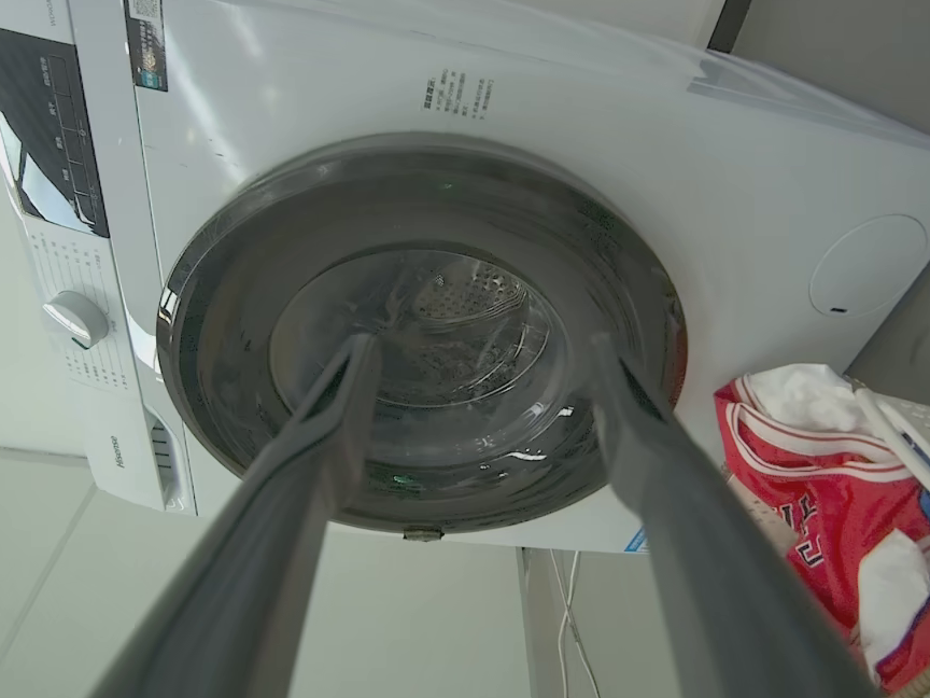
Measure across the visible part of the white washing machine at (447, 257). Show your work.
Physical span ≈ 81.1 cm
Opposite edges: (16, 211), (893, 305)
Apparent span = √((893 - 16)² + (305 - 211)²) = 882 px
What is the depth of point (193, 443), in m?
0.586
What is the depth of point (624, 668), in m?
1.017
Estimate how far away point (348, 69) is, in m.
0.369
